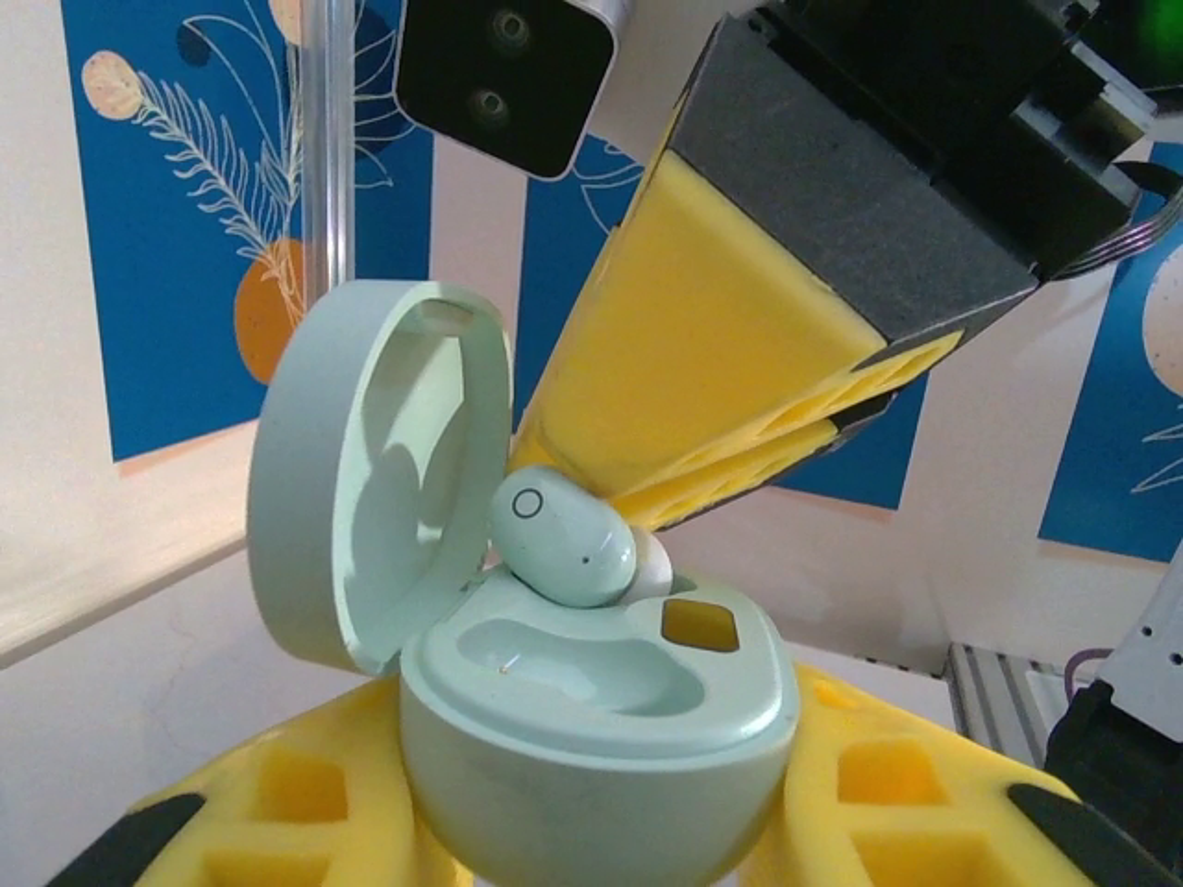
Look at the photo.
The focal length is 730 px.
1. How far off is the mint earbud from whoever took this picture? I need it in m.
0.087 metres
2. The mint earbud — how wide is it in reality? I need it in m.
0.014 metres
3. Measure longest side of the mint earbud. I need it in m.
0.022 metres
4. Where along the depth axis is the mint green charging case, counting from the camera? I need it in m.
0.067 metres
